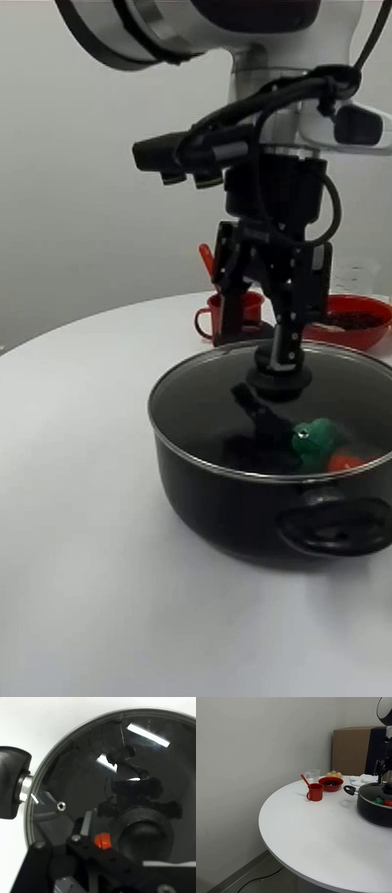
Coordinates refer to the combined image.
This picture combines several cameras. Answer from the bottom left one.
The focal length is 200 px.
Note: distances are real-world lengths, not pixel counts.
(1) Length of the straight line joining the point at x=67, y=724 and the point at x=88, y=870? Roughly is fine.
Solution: 26cm.
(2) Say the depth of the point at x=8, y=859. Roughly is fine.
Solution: 36cm.
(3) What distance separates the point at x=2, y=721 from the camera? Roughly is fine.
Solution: 32cm.
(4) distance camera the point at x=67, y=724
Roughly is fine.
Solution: 31cm.
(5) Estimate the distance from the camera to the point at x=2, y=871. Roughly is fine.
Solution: 37cm.
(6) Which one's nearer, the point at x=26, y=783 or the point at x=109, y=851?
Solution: The point at x=109, y=851.
